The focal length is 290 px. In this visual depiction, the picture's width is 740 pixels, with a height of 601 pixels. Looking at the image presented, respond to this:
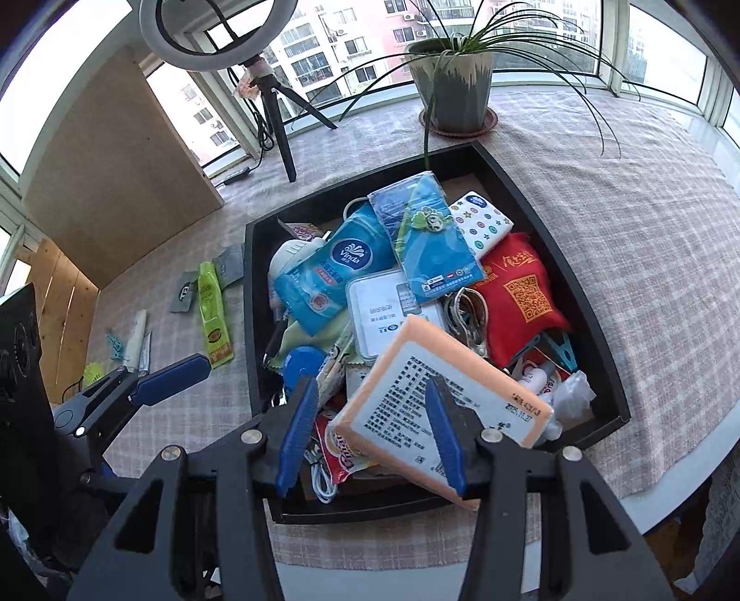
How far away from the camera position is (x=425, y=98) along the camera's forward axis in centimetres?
33.4

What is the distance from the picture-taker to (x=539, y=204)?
0.955 feet

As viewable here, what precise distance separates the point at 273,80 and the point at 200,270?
0.31 m

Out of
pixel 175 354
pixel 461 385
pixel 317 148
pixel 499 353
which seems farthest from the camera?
pixel 317 148

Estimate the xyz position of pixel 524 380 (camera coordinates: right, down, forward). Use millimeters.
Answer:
(124, 59, 201)

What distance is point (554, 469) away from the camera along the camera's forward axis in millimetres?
60

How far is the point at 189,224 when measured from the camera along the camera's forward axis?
475 millimetres

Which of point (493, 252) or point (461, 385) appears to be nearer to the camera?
point (461, 385)

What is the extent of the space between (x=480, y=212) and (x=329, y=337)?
173 mm

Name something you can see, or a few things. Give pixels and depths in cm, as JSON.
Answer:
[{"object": "orange-edged tissue pack", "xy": [416, 402], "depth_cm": 14.8}, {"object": "potted plant", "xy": [453, 93], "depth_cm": 29.5}, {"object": "white tin", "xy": [388, 315], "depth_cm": 20.9}, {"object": "red pouch", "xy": [514, 291], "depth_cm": 19.9}, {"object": "black tray", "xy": [596, 351], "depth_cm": 17.9}]

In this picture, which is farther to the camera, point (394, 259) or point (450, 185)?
point (450, 185)

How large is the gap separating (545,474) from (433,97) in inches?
16.93

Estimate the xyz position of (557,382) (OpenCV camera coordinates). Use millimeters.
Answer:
(159, 64, 199)

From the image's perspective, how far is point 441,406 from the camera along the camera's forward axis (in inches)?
3.69

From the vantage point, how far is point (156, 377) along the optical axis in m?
0.13

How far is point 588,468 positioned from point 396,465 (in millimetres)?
115

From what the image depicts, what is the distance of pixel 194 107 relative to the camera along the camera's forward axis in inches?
16.06

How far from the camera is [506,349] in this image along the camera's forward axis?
7.61 inches
